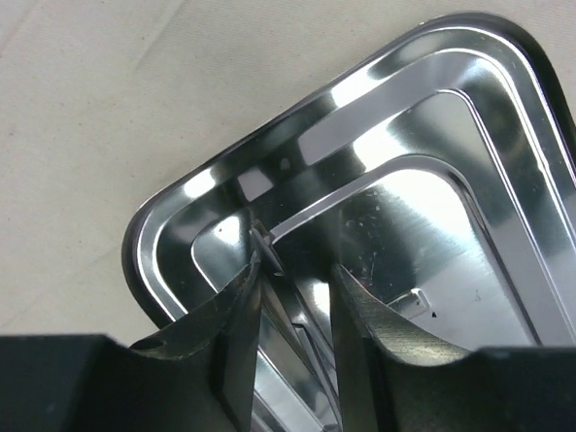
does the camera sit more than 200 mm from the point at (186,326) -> No.
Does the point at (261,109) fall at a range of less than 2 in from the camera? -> No.
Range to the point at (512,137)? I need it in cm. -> 13.1 cm.
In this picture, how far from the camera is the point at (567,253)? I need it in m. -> 0.147 m.
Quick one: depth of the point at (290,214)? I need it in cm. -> 14.1 cm.
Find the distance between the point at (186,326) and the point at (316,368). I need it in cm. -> 9.6 cm.
